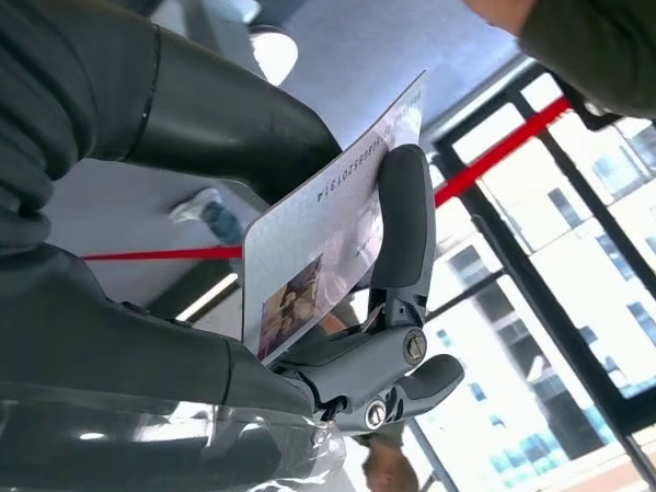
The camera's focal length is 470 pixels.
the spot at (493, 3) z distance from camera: 649 millimeters
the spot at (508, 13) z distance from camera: 650 millimeters
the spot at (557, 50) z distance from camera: 644 millimeters
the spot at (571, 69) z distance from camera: 650 millimeters
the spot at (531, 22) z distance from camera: 642 millimeters
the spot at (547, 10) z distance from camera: 627 millimeters
